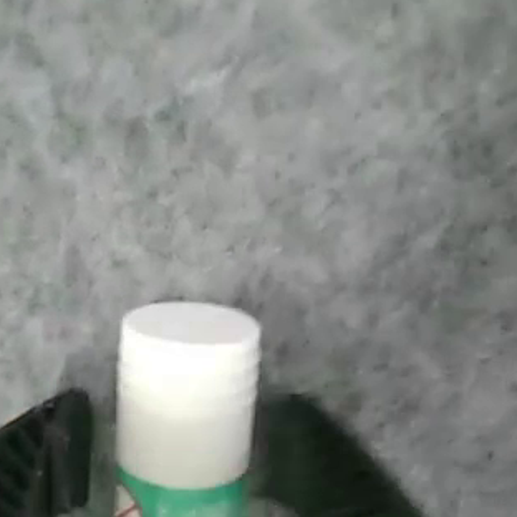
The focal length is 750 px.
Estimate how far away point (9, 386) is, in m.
0.116
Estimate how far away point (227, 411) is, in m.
0.103
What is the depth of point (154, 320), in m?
0.107
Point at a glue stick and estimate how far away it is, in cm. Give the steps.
Location: (189, 357)
Opposite edges: (116, 496), (245, 500)
Size in pixels = √((245 - 116)² + (500 - 496)²) = 129 px
Actual size ≈ 1.9 cm
Depth = focal length × actual size / size in pixels = 750 × 1.9 / 129 = 11.0 cm
